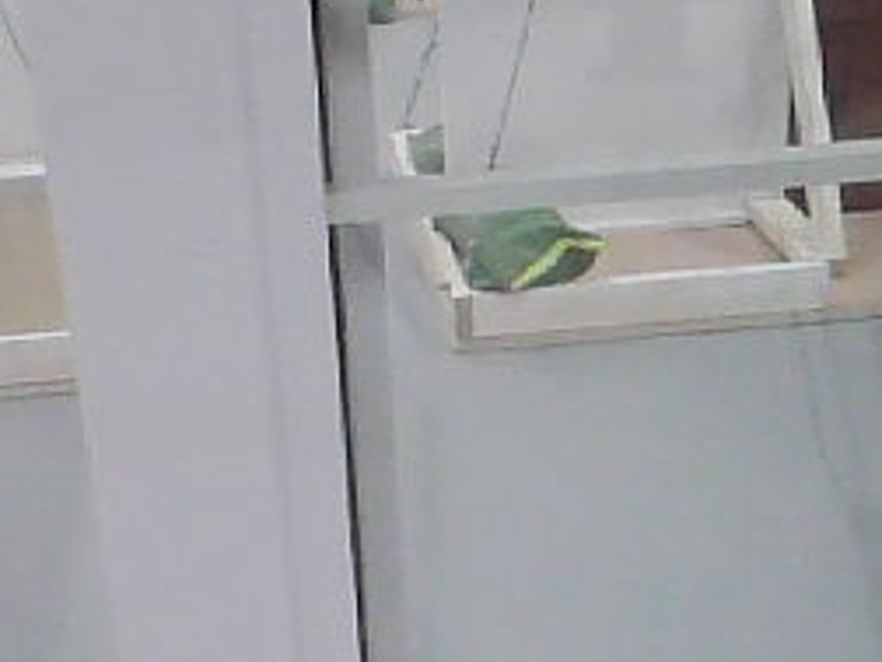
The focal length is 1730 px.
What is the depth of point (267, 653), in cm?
54.5
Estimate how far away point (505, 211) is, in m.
0.491
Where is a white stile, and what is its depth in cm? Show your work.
Pixel: (194, 348)
Opposite edges: (75, 366), (335, 333)
Apparent size = √((335 - 75)² + (366 - 333)²) = 262 px
True size ≈ 7.5 cm
Depth = focal length × true size / apparent size = 1730 × 7.5 / 262 = 49.5 cm
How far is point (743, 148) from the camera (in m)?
0.498
